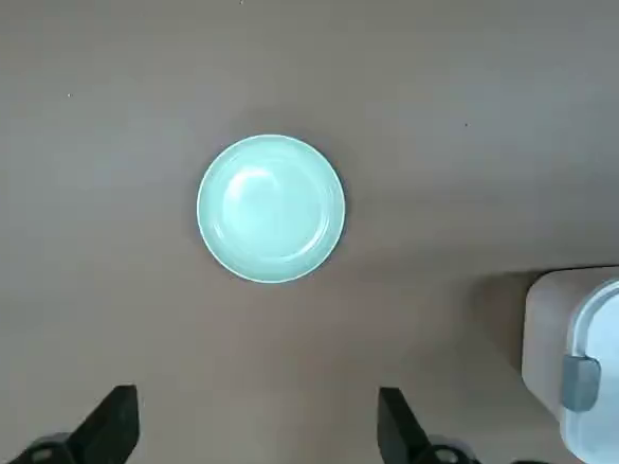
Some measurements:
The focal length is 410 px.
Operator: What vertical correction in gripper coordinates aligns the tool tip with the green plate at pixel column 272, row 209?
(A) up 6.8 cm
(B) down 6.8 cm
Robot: (A)
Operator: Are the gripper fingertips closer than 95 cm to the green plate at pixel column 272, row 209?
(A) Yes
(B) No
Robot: (A)
